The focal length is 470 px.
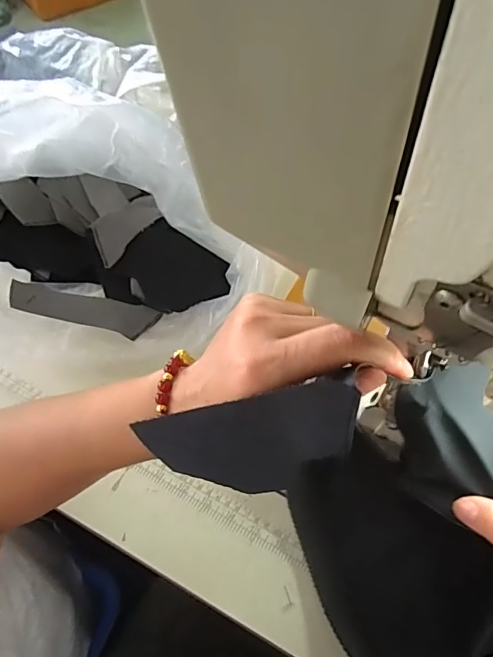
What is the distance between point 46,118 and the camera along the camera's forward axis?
0.387m

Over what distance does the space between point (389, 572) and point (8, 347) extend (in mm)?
388

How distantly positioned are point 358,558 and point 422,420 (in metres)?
0.137

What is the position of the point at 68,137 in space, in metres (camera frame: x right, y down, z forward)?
(-0.138, -0.145, 0.403)

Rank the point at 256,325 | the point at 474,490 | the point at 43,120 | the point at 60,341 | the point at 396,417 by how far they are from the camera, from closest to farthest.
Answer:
the point at 256,325 → the point at 474,490 → the point at 396,417 → the point at 43,120 → the point at 60,341

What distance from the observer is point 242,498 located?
408 mm

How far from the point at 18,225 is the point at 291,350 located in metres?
0.385

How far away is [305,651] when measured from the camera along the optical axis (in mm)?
339

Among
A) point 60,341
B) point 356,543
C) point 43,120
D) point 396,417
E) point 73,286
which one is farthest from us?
point 73,286

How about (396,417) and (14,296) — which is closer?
(396,417)

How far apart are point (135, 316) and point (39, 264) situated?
136 millimetres

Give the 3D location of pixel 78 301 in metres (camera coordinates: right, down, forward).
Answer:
(-0.159, -0.021, 0.468)

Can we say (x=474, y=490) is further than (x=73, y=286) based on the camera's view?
No

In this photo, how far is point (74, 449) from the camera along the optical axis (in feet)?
0.928

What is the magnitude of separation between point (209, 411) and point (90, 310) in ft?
0.921

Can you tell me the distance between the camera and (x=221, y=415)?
0.219 metres

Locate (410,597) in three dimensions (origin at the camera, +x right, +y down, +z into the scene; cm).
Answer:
(11.7, 19.2, 30.5)

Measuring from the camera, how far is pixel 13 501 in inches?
11.53

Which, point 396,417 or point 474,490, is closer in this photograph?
point 474,490

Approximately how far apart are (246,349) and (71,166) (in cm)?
29.0

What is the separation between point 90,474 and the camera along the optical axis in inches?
11.60

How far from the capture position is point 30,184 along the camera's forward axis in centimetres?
48.3

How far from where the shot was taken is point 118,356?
0.457 metres
